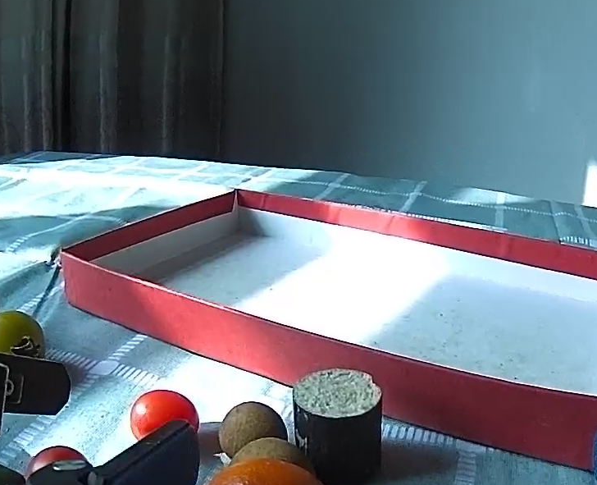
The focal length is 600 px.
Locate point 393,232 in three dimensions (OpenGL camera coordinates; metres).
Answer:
(0.067, 0.007, -0.430)

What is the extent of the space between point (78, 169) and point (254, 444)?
60.2 cm

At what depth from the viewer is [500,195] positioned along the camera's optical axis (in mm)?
657

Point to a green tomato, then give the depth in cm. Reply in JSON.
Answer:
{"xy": [12, 333], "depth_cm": 27.3}

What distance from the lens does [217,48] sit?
1.432 metres

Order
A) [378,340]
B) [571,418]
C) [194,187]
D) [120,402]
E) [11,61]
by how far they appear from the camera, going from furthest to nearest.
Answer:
[11,61], [194,187], [378,340], [120,402], [571,418]

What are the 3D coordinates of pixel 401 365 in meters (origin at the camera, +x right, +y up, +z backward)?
(0.041, -0.050, -0.242)

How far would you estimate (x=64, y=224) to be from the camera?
1.673 feet

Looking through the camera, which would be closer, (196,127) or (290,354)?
(290,354)

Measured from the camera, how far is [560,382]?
28.0 cm

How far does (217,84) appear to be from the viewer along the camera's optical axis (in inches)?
57.63

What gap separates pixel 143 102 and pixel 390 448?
123.9cm

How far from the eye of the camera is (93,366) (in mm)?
296

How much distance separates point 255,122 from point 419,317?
3.791 feet

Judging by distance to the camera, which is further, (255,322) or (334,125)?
(334,125)

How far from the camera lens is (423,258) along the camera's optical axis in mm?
418

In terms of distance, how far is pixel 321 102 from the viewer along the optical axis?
133.3 cm

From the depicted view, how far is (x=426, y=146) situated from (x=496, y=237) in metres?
0.869

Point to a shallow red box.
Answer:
(322, 331)
